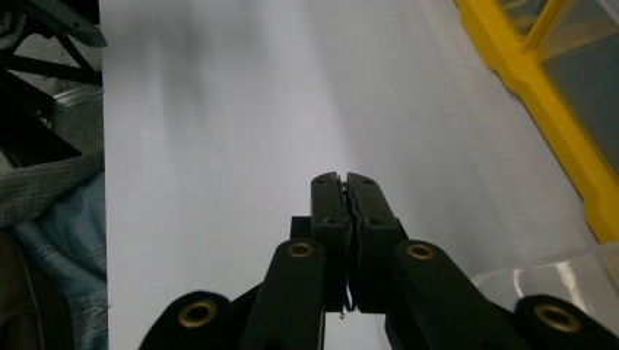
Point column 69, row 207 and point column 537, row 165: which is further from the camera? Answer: Point column 69, row 207
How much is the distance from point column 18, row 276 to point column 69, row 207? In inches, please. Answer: Roughly 3.4 inches
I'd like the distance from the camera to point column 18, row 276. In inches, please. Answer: Roughly 12.0 inches
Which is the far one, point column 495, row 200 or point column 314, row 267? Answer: Point column 495, row 200
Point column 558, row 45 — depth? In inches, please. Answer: Roughly 7.2 inches
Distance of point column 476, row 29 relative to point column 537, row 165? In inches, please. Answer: Roughly 4.2 inches
